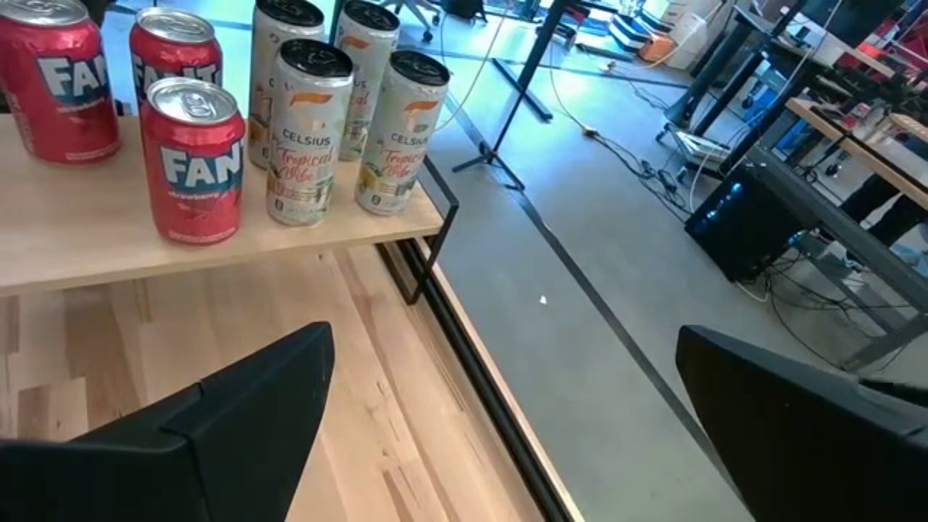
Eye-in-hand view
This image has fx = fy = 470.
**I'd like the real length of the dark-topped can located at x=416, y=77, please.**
6.2 in.

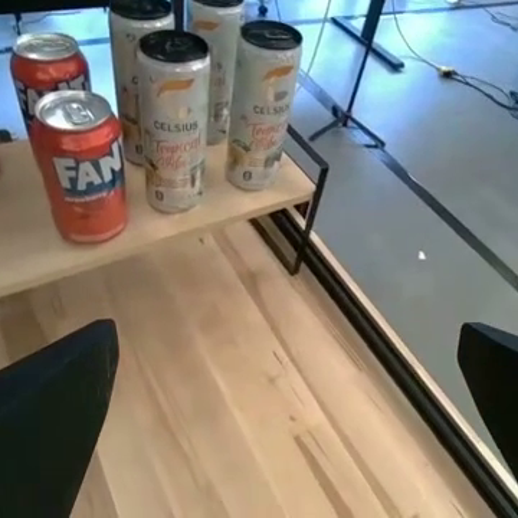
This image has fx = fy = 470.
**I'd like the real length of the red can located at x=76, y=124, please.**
4.8 in.

